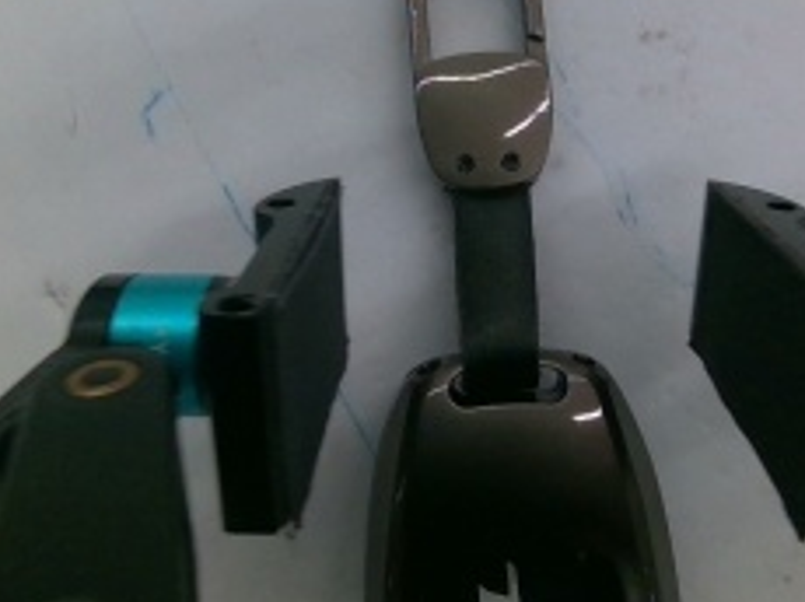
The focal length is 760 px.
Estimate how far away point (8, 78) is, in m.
0.127
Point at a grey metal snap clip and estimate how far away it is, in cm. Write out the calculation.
Pixel: (481, 89)
Edge pixels: (415, 65), (544, 53)
Apparent size = sqrt((544 - 415)^2 + (65 - 53)^2) = 130 px
Physical size: about 2.0 cm
Depth = focal length * physical size / apparent size = 760 * 2.0 / 130 = 11.7 cm
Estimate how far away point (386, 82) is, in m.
0.124
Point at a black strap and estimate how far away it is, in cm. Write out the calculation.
Pixel: (495, 320)
Edge pixels: (491, 191), (501, 398)
Apparent size = sqrt((501 - 491)^2 + (398 - 191)^2) = 207 px
Physical size: about 3.0 cm
Depth = focal length * physical size / apparent size = 760 * 3.0 / 207 = 11.0 cm
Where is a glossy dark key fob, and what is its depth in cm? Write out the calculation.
Pixel: (516, 509)
Edge pixels: (376, 486), (656, 486)
Apparent size = 656 - 376 = 280 px
Physical size: about 3.7 cm
Depth = focal length * physical size / apparent size = 760 * 3.7 / 280 = 10.0 cm
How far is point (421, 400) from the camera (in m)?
0.101
